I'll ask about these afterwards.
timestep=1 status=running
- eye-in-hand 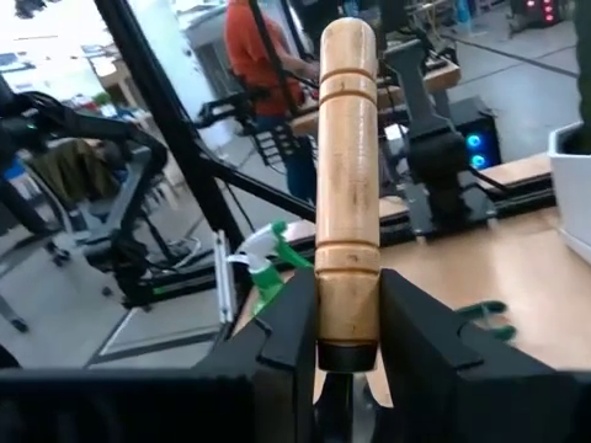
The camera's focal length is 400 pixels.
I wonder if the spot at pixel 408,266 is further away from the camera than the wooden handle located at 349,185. Yes
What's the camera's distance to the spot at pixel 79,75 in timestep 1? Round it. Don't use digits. Four hundred eighty-nine centimetres
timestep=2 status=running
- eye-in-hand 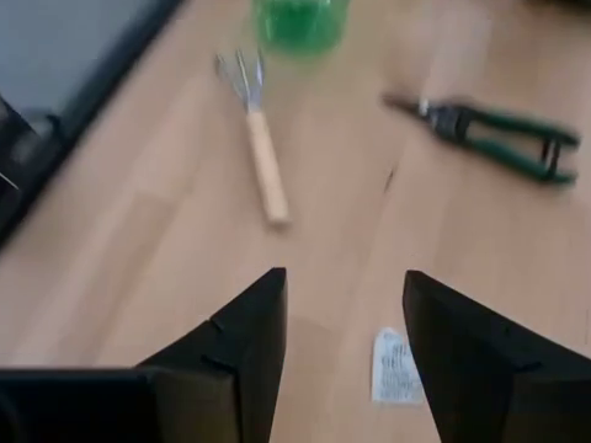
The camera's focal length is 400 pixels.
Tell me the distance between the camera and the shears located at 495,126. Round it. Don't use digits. Thirty-three centimetres
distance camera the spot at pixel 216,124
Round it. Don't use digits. Thirty-two centimetres
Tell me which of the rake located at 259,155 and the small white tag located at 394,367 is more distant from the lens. The rake
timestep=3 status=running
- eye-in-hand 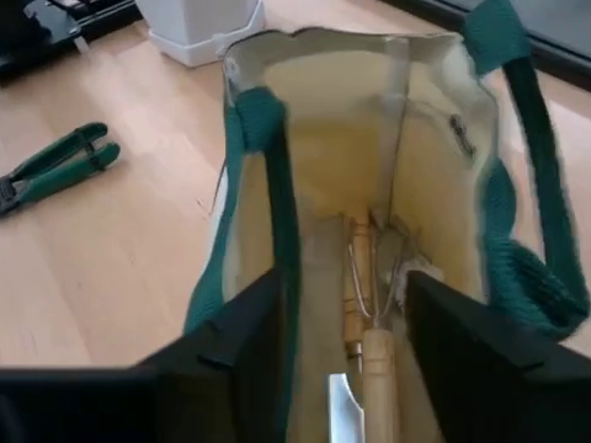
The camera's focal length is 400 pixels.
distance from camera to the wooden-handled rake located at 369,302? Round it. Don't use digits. Twenty-two centimetres
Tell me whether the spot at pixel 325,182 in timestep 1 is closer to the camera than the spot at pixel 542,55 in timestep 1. Yes
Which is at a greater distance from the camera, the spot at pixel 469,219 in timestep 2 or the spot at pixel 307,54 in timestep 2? The spot at pixel 307,54 in timestep 2
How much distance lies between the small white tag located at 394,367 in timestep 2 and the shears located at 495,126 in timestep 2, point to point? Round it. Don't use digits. Twenty-two centimetres
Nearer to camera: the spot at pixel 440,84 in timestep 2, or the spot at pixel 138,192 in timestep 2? The spot at pixel 138,192 in timestep 2
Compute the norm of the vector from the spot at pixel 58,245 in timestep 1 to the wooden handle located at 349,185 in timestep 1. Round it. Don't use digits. Four hundred seventy-four centimetres
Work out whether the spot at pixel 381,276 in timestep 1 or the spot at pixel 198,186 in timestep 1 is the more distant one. The spot at pixel 198,186 in timestep 1
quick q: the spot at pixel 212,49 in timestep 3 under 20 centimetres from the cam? No
